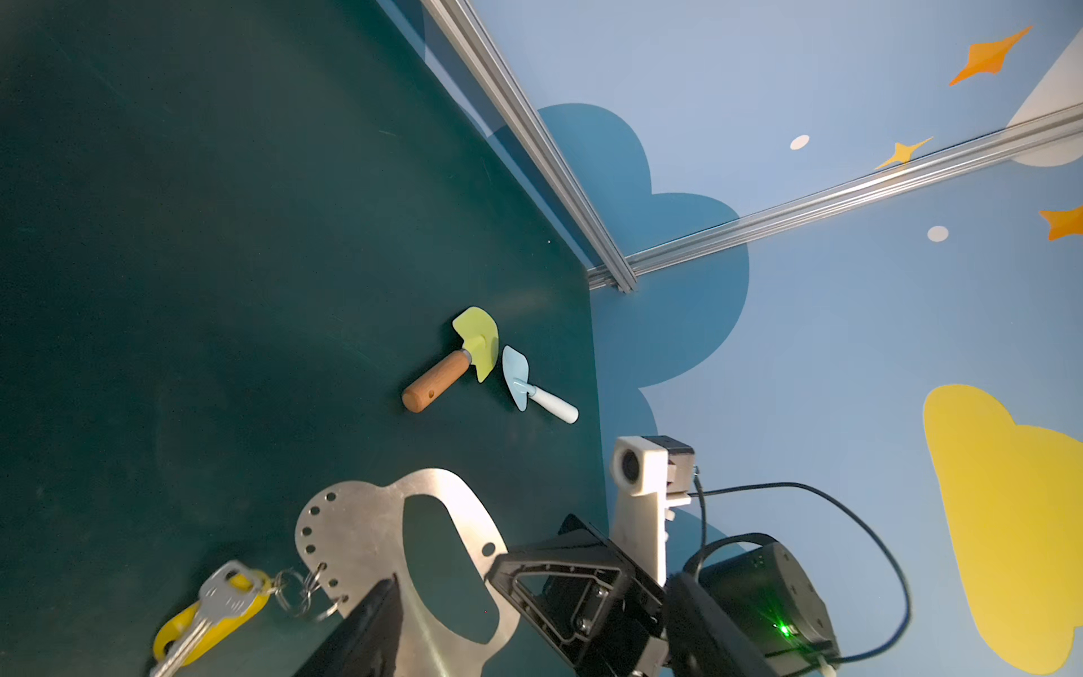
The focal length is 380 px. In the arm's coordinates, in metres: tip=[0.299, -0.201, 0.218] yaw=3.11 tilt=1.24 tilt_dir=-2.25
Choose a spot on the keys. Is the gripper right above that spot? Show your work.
Keys: pixel (216, 604)
Where the gripper would land: (170, 572)
Gap right in the image ~ 0.021 m
Gap up in the image ~ -0.015 m
Image right, in the arm's axes = (cos(yaw), sin(yaw)) = (cos(3.11), sin(3.11)) = (-1.000, 0.032)
Image up, in the arm's axes = (-sin(yaw), cos(yaw)) = (-0.032, -1.000)
Move = gap right * image right + gap up * image up = 0.021 * (-1.000, 0.032) + (-0.015) * (-0.032, -1.000) = (-0.021, 0.016) m
Goal = tip + move = (0.299, -0.201) + (-0.021, 0.016) = (0.278, -0.185) m
Length of the move = sqrt((-0.021)**2 + 0.016**2) = 0.026 m
Lined up (within 0.02 m)? 0.026 >= 0.02, so no
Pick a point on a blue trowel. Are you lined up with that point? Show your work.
Blue trowel: pixel (519, 378)
Where the gripper would land: (170, 572)
Gap right in the image ~ 0.300 m
Gap up in the image ~ 0.194 m
Image right, in the arm's axes = (cos(yaw), sin(yaw)) = (cos(3.11), sin(3.11)) = (-1.000, 0.032)
Image up, in the arm's axes = (-sin(yaw), cos(yaw)) = (-0.032, -1.000)
Move = gap right * image right + gap up * image up = 0.300 * (-1.000, 0.032) + 0.194 * (-0.032, -1.000) = (-0.306, -0.184) m
Goal = tip + move = (0.299, -0.201) + (-0.306, -0.184) = (-0.007, -0.385) m
Length of the move = sqrt((-0.306)**2 + (-0.184)**2) = 0.357 m
Lined up (within 0.02 m)? 0.357 >= 0.02, so no
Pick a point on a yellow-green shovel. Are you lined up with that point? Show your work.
Yellow-green shovel: pixel (474, 343)
Where the gripper would land: (170, 572)
Gap right in the image ~ 0.193 m
Gap up in the image ~ 0.193 m
Image right, in the arm's axes = (cos(yaw), sin(yaw)) = (cos(3.11), sin(3.11)) = (-1.000, 0.032)
Image up, in the arm's axes = (-sin(yaw), cos(yaw)) = (-0.032, -1.000)
Move = gap right * image right + gap up * image up = 0.193 * (-1.000, 0.032) + 0.193 * (-0.032, -1.000) = (-0.199, -0.187) m
Goal = tip + move = (0.299, -0.201) + (-0.199, -0.187) = (0.100, -0.388) m
Length of the move = sqrt((-0.199)**2 + (-0.187)**2) = 0.273 m
Lined up (within 0.02 m)? 0.273 >= 0.02, so no
